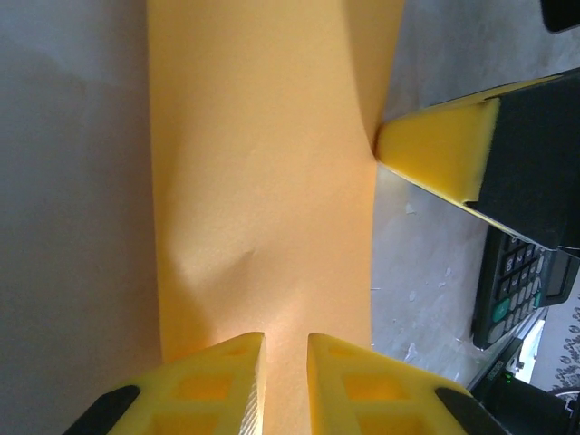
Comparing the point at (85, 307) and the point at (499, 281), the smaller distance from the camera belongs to the point at (85, 307).
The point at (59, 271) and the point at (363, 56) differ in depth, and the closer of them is the point at (59, 271).
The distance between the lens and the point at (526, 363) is 22.0 inches.
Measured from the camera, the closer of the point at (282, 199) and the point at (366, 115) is the point at (282, 199).
